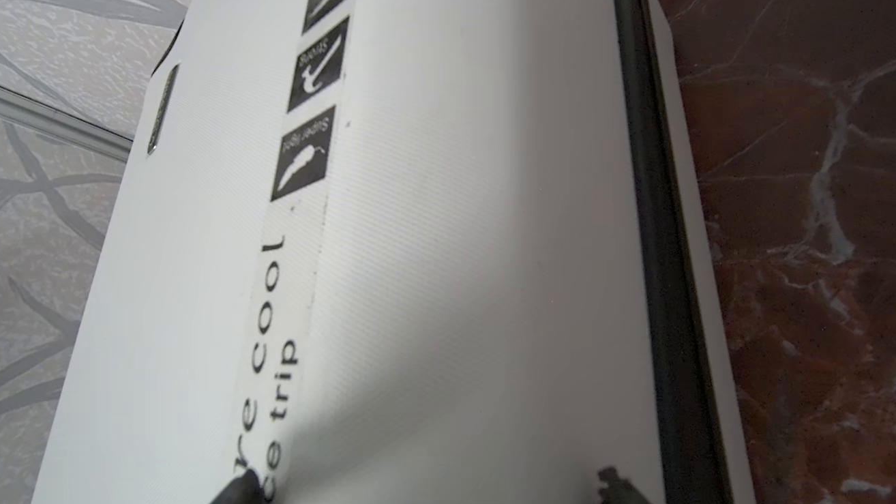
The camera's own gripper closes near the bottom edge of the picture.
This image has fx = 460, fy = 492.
To line the gripper up with the luggage at (458, 248), it needs to move 9 mm to the right.
In the left-right direction, the black printed words at (273, 320) are displaced from the claw by 35 mm to the left.
The picture puts the luggage at (458, 248) at a depth of 95 mm.
